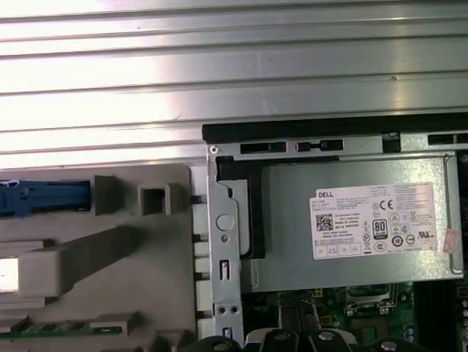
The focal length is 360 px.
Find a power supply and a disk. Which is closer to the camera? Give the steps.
Power supply: pixel (367, 223), depth ≈ 22.0 cm
Disk: pixel (28, 199), depth ≈ 24.8 cm
Comparison: 22.0 < 24.8
Closer: power supply
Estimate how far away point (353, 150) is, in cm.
21.2
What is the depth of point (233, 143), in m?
0.210
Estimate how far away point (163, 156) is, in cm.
37.6
